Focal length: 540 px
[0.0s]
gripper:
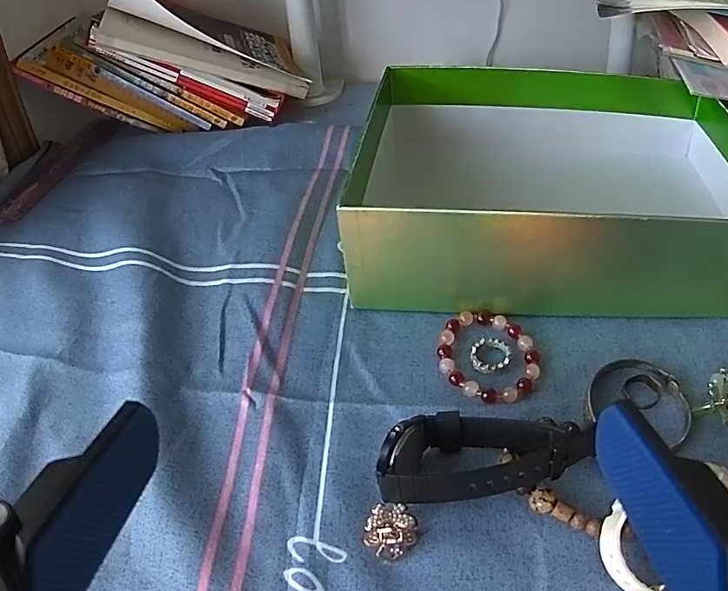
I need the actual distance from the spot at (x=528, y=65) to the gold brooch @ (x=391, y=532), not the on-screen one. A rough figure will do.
Approximately 0.56 m.

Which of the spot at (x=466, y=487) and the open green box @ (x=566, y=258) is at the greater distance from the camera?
That would be the open green box @ (x=566, y=258).

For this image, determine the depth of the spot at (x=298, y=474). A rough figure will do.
Approximately 0.24 m.

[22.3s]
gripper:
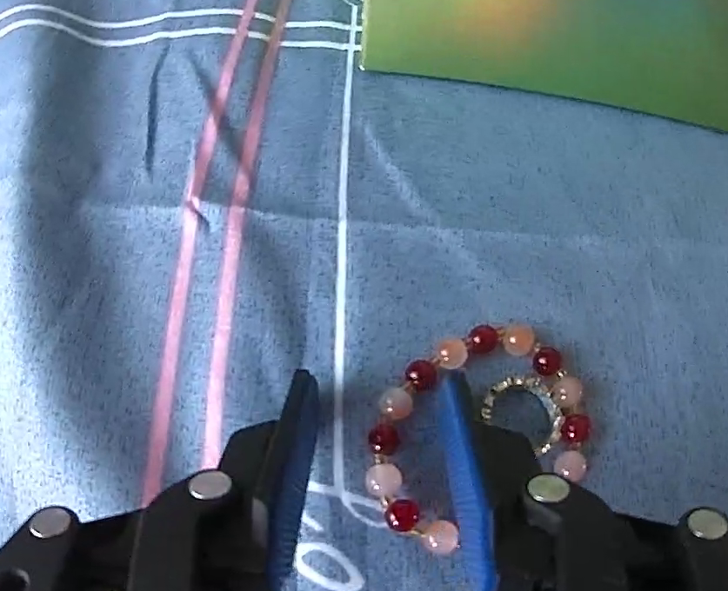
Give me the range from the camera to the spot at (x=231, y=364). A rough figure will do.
Roughly 0.13 m from the viewpoint.

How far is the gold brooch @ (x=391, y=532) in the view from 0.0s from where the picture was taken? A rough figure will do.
The camera is 0.20 m from the gold brooch @ (x=391, y=532) in the view from 0.0s.

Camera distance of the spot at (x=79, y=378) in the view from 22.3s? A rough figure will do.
About 0.13 m from the camera.

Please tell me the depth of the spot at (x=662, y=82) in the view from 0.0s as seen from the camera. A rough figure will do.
About 0.36 m from the camera.

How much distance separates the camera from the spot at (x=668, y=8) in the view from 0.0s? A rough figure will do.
The spot at (x=668, y=8) in the view from 0.0s sits about 0.29 m away.

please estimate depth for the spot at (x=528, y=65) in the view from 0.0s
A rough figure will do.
0.58 m.

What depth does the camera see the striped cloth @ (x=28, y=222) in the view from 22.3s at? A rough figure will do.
It's roughly 0.15 m from the lens.

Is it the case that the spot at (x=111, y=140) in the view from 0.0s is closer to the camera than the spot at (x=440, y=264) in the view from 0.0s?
nope

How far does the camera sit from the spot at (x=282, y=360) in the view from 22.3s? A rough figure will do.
It's about 0.13 m away.

